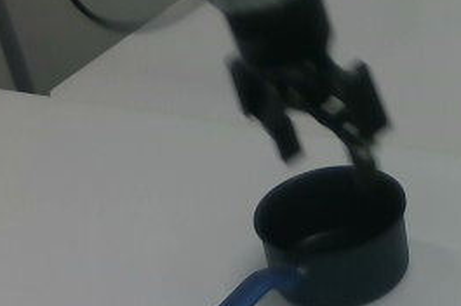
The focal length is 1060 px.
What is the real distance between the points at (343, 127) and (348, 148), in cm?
1.9
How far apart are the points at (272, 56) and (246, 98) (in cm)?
10.5
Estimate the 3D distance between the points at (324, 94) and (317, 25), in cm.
5.4
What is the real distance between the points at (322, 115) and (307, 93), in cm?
2.1
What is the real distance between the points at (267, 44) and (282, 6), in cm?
3.0
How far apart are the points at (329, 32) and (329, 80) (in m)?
0.038
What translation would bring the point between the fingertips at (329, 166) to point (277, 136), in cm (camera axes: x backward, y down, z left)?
-1.0, -2.5, 4.4
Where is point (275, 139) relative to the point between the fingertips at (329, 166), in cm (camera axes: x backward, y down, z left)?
-1.1, -2.2, 4.6
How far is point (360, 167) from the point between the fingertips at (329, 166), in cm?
5.2
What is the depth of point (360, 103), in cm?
78.3
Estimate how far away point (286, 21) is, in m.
0.765
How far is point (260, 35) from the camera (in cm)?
76.8
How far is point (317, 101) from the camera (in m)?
0.807
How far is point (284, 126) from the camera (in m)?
0.888
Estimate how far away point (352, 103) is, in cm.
77.8
